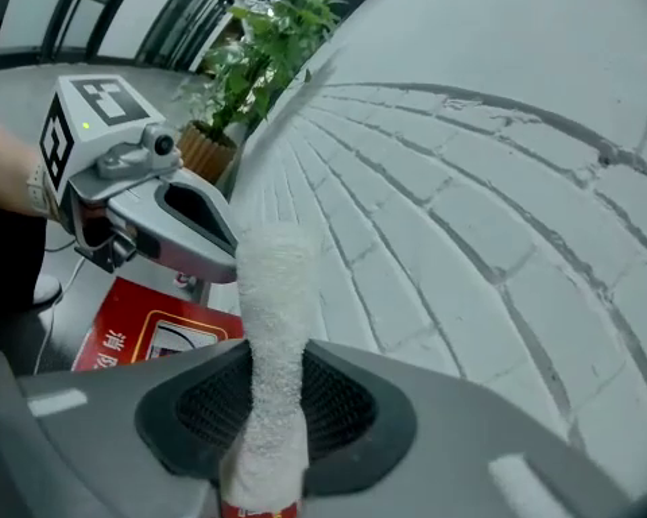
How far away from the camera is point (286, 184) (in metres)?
0.616

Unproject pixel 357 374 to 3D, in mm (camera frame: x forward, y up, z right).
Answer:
(76, -45, 14)

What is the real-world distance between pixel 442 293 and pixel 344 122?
0.508m

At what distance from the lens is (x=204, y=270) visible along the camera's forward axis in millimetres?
121

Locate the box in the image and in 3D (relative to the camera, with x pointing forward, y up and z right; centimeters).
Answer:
[143, 325], at (13.4, -6.5, -15.6)

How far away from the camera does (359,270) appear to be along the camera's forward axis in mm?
284

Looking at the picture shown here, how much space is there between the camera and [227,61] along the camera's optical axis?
658 mm

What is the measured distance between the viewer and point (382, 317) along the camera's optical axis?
0.762 ft

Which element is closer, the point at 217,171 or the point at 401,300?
the point at 401,300

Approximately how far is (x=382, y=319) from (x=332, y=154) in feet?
1.342

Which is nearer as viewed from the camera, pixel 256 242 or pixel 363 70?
pixel 256 242

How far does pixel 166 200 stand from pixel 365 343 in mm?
249

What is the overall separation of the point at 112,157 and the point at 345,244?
30.1cm

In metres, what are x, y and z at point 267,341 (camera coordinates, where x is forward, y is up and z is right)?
(0.095, -0.041, -0.026)

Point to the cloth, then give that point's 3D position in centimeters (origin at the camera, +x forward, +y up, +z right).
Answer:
[275,305], at (9.7, -2.3, -2.3)

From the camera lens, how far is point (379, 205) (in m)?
0.302

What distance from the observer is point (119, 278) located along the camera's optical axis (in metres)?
0.139

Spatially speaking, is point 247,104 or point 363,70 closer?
point 363,70

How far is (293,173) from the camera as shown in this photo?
616 millimetres
